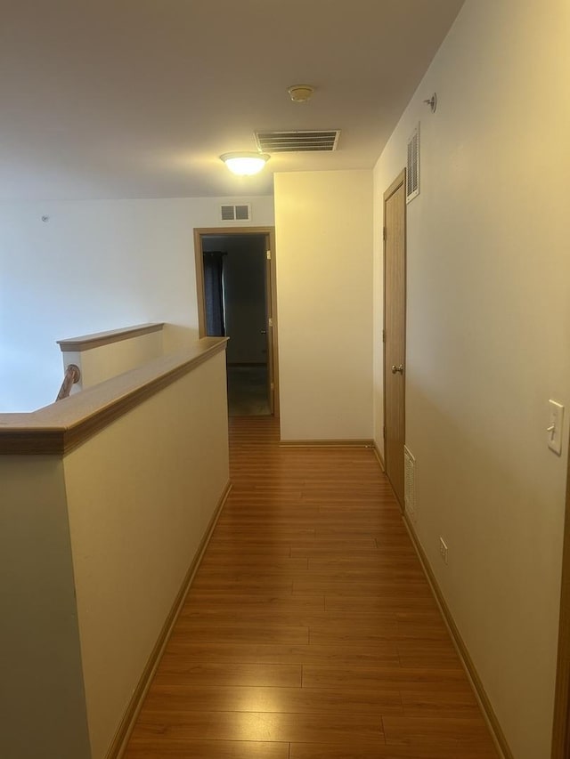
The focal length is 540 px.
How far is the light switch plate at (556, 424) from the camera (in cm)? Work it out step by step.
Edge pixels: (556, 401), (553, 453)
Physical span ≈ 12.4 cm
Span in pixels = √((556 - 553)² + (453 - 401)²) = 52 px
Depth = focal length · physical span / span in pixels = 540 · 12.4 / 52 = 128.8 cm
